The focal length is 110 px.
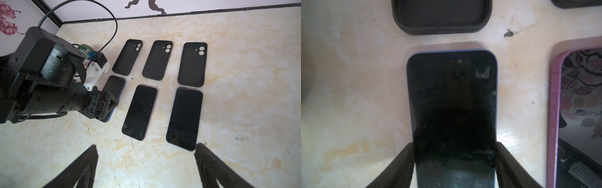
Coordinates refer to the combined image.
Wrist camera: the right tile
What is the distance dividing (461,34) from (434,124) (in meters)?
0.073

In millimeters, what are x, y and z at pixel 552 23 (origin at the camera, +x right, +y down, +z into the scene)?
(80, -50, 85)

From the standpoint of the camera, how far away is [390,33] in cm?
8.8

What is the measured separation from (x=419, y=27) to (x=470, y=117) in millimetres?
79

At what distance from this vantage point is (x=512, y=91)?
92mm

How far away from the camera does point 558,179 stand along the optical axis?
9.5 centimetres

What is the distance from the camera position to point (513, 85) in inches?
3.59

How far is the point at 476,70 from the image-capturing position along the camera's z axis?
8.2 cm

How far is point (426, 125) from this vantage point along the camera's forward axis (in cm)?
8.9

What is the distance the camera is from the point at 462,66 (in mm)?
82

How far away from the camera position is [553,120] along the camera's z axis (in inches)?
3.53

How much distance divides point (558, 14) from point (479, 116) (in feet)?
0.326

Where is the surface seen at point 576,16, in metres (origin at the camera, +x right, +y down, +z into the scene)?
(0.099, -0.054, 0.084)

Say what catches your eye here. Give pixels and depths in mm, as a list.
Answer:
- blue-edged phone [452,97]: 86 mm
- empty black phone case [441,14]: 81 mm

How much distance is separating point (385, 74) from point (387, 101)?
0.023 metres
